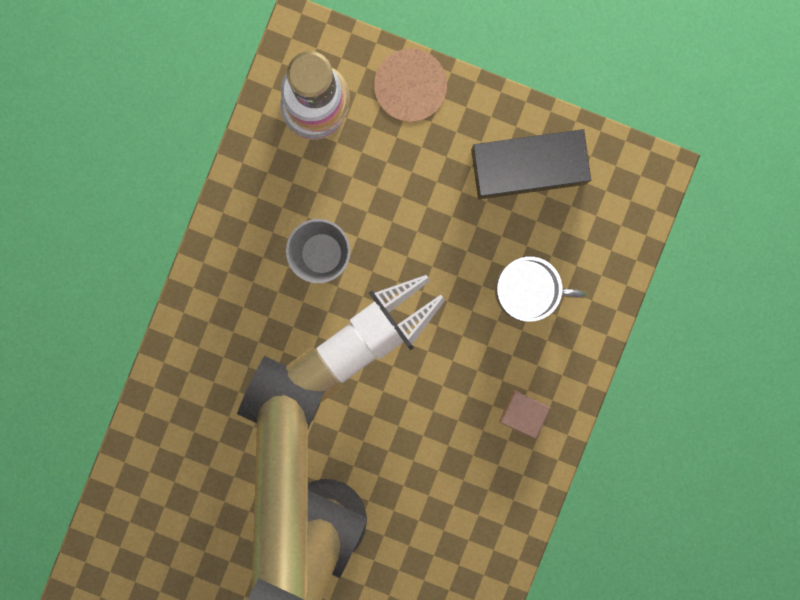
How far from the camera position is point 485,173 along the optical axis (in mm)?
2465

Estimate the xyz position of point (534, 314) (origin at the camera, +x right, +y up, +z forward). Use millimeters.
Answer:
(176, -19, 2543)

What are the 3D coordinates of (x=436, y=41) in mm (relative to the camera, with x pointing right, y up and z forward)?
(61, 429, 3226)

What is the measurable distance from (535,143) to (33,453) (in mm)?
1176

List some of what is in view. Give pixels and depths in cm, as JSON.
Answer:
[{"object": "mug", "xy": [531, 289], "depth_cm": 254.3}, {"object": "can", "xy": [311, 79], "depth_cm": 223.5}]

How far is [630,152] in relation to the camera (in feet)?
8.36

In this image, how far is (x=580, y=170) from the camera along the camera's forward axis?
2465 mm

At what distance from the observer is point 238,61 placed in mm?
3226

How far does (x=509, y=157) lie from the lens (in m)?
2.47

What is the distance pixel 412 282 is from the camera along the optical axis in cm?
244.7

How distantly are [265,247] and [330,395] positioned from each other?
0.23 meters

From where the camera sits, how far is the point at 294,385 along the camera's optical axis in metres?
2.41

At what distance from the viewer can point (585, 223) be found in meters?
2.55

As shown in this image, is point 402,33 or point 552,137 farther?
point 402,33

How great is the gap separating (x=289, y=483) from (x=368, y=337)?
232 mm

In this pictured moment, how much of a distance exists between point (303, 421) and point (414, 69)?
49.6 cm

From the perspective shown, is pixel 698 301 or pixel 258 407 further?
pixel 698 301
